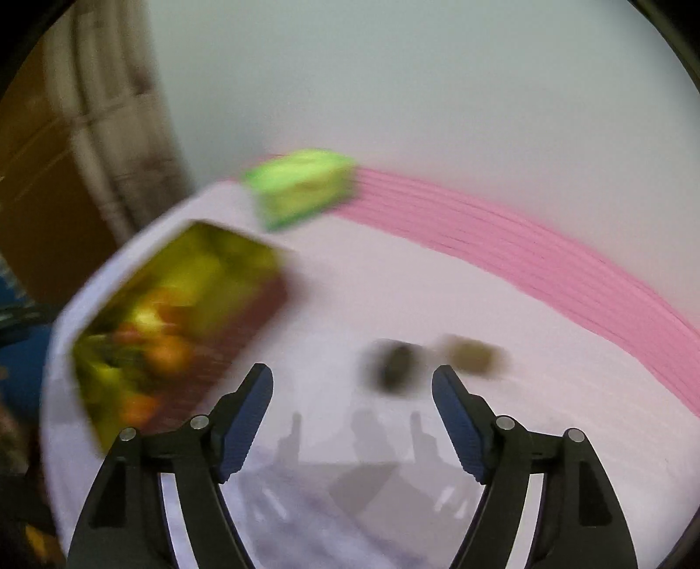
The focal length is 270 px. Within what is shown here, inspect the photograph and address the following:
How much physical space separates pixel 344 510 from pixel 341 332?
141 millimetres

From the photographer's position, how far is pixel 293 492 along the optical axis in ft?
0.46

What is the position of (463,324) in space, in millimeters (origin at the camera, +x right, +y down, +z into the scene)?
(97, 23, 219)

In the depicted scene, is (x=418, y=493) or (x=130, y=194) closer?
(x=418, y=493)

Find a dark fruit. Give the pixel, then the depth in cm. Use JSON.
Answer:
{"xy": [394, 366], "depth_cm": 17.2}

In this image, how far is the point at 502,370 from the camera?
187mm

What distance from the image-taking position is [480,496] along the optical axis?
12.8cm

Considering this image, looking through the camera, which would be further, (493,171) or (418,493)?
(493,171)

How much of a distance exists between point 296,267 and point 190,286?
0.13 metres

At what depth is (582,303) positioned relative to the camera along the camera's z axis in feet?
0.71

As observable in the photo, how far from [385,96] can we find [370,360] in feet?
1.22

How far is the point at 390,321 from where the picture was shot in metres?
0.23

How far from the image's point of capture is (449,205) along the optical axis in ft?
1.11

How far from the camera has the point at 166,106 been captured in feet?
2.18

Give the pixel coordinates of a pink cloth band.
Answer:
[547,263]

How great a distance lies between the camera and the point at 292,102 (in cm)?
41.6

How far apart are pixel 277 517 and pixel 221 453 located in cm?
12.2

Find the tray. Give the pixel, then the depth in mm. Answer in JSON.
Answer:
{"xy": [245, 250], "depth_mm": 261}

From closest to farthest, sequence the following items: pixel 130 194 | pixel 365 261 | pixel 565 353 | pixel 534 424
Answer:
pixel 534 424 < pixel 565 353 < pixel 365 261 < pixel 130 194

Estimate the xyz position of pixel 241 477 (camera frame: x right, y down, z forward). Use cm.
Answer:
(-7.7, 12.7, 14.7)
